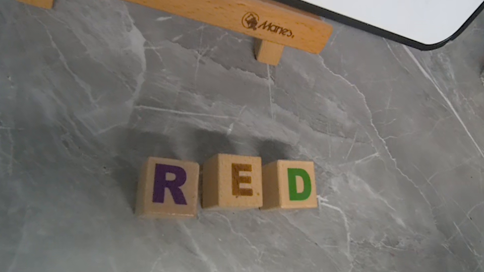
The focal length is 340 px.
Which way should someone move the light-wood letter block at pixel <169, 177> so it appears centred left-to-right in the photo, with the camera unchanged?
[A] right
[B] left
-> A
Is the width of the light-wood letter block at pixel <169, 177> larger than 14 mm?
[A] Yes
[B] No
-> A
